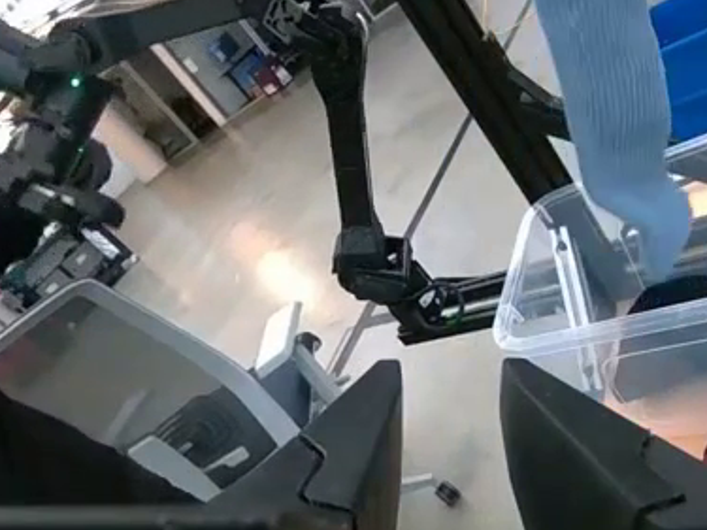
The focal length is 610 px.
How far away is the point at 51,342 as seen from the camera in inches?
50.46

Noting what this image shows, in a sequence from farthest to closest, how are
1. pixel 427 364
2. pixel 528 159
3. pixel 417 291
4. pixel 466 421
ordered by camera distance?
pixel 427 364 → pixel 466 421 → pixel 417 291 → pixel 528 159

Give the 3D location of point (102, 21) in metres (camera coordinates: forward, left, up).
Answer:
(0.611, 0.244, 0.238)

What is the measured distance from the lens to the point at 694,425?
17.58 inches

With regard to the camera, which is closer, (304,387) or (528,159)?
(528,159)

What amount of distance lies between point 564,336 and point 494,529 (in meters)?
1.331

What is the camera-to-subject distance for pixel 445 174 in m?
3.570

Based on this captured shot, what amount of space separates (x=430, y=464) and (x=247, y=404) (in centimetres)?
74.5

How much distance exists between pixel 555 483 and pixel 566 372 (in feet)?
1.284

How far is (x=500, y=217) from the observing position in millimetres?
2778

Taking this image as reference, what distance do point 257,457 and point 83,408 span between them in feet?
1.349

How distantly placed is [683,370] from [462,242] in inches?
97.54

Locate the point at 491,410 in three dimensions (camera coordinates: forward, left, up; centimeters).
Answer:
(188.9, -43.8, -46.0)

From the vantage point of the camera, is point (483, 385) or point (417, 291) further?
point (483, 385)

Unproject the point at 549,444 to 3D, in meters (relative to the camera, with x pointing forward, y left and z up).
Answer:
(0.078, -0.026, -0.024)

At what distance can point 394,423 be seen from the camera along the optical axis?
0.083 meters

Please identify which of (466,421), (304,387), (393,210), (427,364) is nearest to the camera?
(304,387)

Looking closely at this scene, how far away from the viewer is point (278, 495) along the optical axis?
2.35 inches

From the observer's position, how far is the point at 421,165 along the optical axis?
150.04 inches

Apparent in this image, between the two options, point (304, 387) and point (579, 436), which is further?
point (304, 387)

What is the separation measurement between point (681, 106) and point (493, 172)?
1.174 m

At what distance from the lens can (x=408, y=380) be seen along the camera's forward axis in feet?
7.582

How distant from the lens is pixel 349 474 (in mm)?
64
